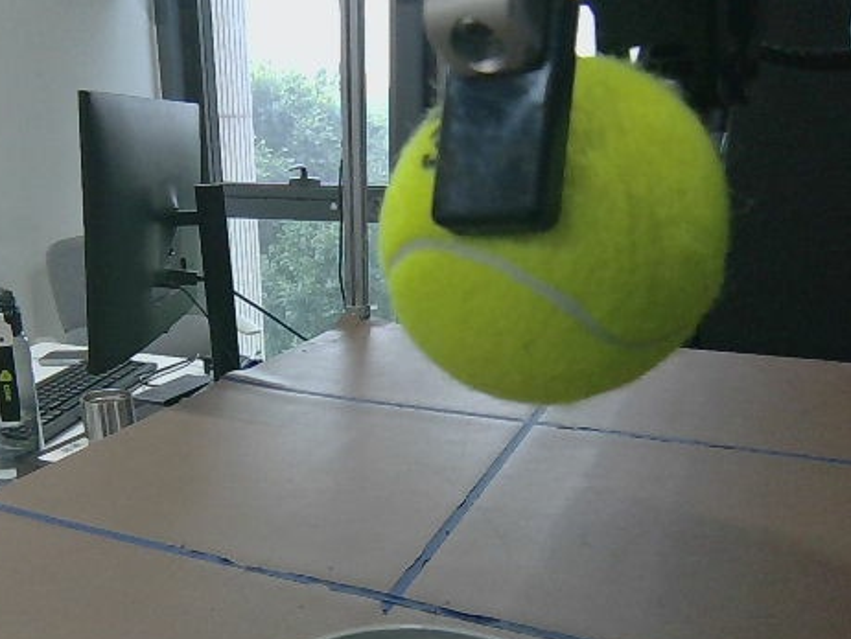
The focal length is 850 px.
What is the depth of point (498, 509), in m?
0.735
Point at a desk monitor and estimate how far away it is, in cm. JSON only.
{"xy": [140, 142], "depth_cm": 108.1}
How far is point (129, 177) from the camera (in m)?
1.052
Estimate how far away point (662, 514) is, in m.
0.724
